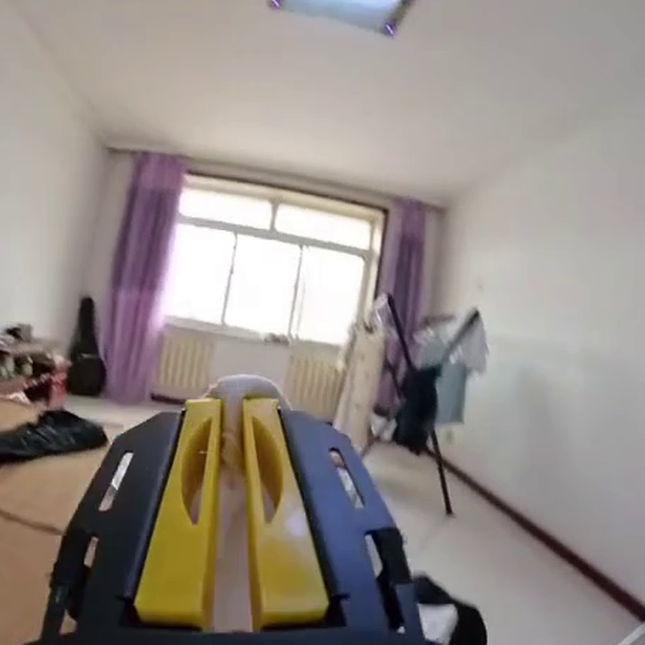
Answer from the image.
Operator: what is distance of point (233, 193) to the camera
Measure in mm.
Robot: Approximately 4693 millimeters
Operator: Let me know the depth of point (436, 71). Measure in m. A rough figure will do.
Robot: Approximately 2.39 meters
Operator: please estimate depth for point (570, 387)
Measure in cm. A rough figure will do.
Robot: Approximately 258 centimeters
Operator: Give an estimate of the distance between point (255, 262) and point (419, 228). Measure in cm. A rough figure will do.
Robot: Approximately 205 centimeters
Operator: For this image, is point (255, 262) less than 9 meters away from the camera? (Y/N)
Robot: Y
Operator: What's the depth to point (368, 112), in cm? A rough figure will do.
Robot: Approximately 309 centimeters
